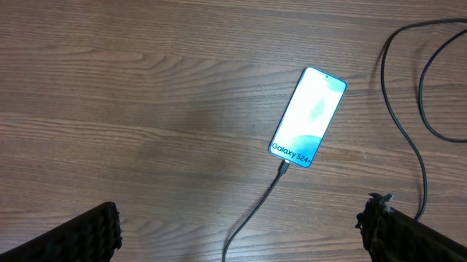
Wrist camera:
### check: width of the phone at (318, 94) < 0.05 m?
No.

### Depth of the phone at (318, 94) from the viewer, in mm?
Approx. 389 mm.

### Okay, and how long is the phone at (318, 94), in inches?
Approx. 6.2 in.

